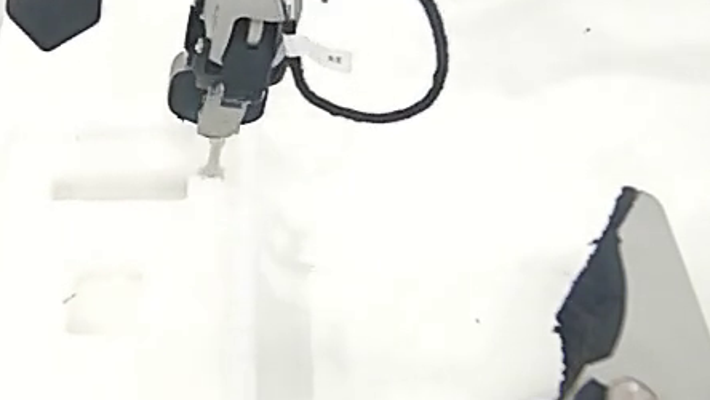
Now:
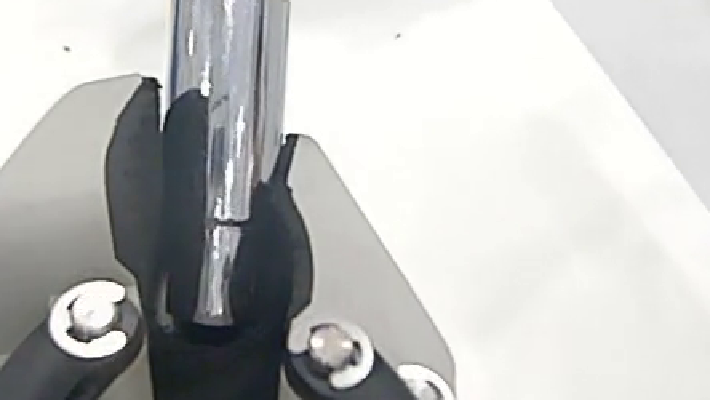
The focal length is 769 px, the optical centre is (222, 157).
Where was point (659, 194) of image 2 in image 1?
out of view
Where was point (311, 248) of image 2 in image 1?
moved
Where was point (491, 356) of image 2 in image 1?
hidden
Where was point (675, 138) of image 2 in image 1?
out of view
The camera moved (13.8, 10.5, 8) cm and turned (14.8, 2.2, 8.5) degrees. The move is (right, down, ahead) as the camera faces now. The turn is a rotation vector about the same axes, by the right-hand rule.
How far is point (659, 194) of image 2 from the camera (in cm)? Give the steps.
In image 1: out of view, so can't triangulate
Depth ≈ 40.9 cm
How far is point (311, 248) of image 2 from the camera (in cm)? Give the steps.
In image 1: it moved, so can't triangulate
Depth ≈ 10.5 cm
